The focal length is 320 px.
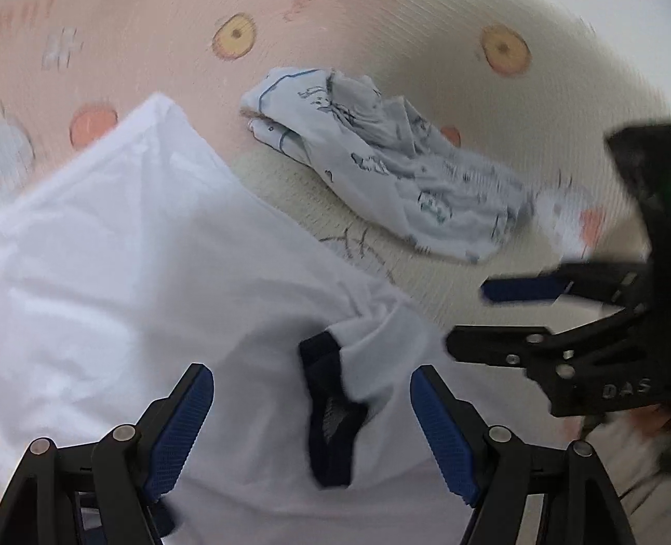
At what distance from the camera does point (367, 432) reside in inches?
6.42

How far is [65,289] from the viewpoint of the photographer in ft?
0.581

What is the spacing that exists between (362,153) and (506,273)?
6.80 inches

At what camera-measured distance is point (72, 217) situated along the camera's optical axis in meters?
0.206

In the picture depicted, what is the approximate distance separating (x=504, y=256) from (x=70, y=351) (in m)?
0.375

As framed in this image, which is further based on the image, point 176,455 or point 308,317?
point 308,317

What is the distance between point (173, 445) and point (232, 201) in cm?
20.7

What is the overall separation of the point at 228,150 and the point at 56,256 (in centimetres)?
18.7

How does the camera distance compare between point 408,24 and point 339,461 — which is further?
point 408,24

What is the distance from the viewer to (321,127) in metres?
0.266

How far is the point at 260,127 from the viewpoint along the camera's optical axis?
0.965 feet

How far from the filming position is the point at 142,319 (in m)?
0.185

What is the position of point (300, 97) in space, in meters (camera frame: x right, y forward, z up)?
(-0.031, 0.280, 0.172)

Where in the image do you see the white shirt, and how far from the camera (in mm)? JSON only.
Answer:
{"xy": [118, 280], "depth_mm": 193}

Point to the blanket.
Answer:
(419,62)

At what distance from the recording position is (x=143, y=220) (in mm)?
220

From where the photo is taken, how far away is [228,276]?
0.214 metres

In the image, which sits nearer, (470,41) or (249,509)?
(249,509)

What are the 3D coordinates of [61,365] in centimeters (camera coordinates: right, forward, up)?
(-18.5, 15.1, -6.3)
